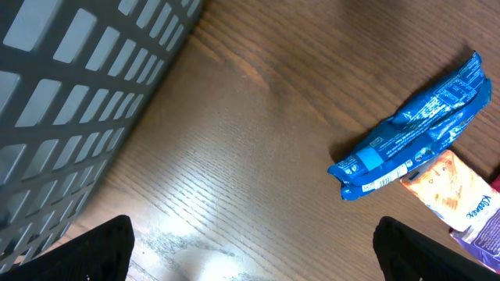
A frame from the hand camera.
Q1. Robot, how far are your fingertips from the grey basket at [89, 50]?
(A) 8.4 centimeters
(B) 12.3 centimeters
(C) 3.9 centimeters
(D) 5.7 centimeters
A1. B

Q2. Robot, how far are your fingertips from the blue packet at [417, 133]?
(A) 14.5 centimeters
(B) 23.7 centimeters
(C) 5.4 centimeters
(D) 8.8 centimeters
A2. B

